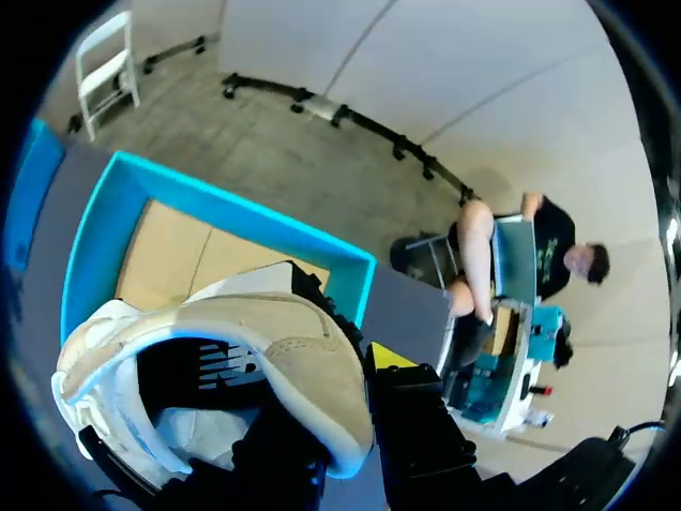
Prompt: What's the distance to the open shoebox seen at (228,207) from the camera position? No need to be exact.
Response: around 0.23 metres

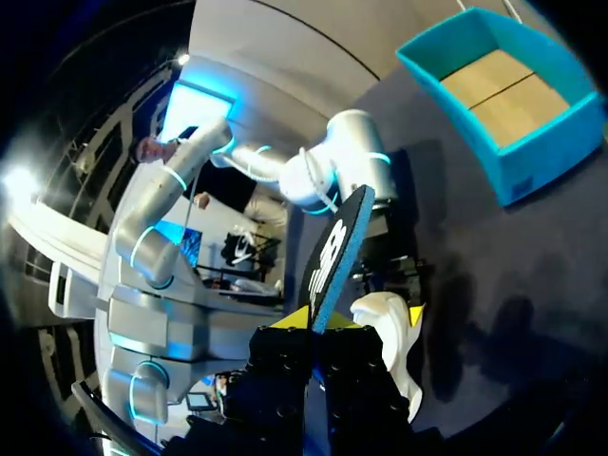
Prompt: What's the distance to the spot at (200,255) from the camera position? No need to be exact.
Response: around 2.52 metres

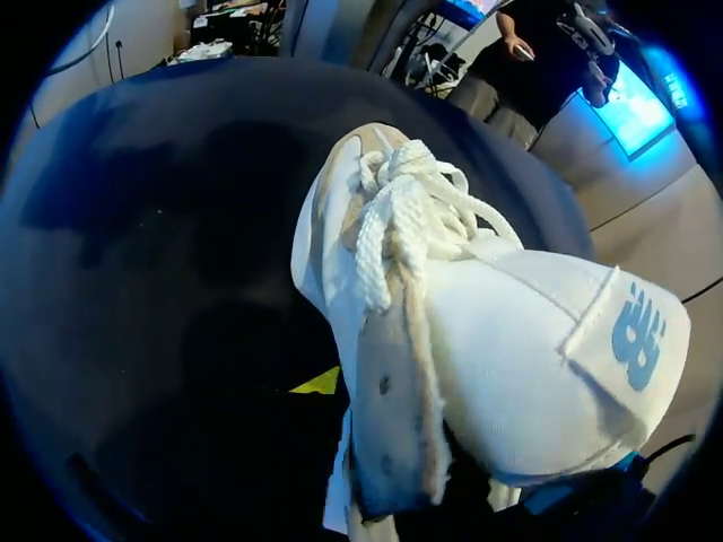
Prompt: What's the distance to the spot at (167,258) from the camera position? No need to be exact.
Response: around 0.12 metres

